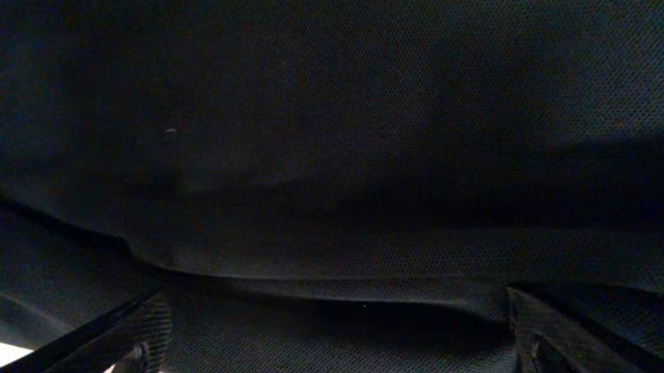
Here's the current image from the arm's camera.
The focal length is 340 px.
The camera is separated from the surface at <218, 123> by 4.5 inches.
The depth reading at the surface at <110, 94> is 5.0 inches.
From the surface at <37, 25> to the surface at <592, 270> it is 7.9 inches.
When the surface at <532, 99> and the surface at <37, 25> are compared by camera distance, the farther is the surface at <37, 25>.
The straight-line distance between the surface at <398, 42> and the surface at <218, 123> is 2.5 inches.
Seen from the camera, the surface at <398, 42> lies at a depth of 3.6 inches.
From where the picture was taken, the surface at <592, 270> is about 3.3 inches away.
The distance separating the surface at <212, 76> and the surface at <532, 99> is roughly 3.7 inches.
